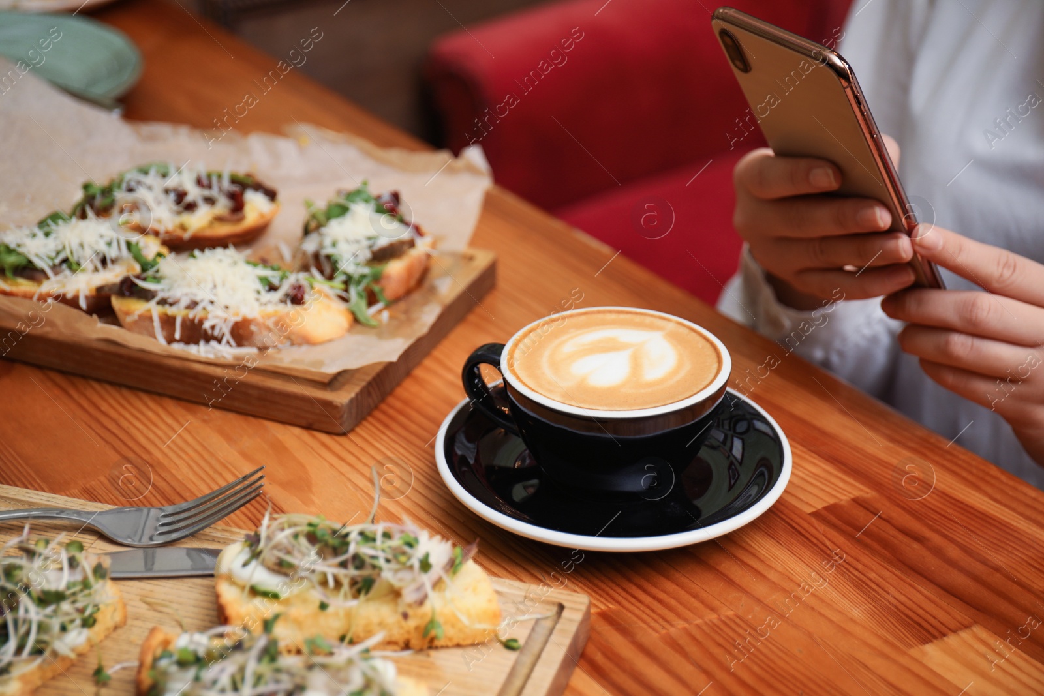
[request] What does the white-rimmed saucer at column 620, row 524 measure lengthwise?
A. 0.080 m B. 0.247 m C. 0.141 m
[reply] C
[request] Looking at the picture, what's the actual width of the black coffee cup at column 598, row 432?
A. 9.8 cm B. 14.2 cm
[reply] A
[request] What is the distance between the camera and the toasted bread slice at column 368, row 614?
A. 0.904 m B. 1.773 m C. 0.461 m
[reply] C
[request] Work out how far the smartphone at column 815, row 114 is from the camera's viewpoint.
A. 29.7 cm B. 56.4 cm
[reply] B
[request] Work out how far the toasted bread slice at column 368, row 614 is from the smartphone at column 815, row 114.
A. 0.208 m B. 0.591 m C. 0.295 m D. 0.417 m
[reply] C
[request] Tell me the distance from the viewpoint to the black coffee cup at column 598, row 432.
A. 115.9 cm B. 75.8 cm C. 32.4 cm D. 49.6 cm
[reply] D
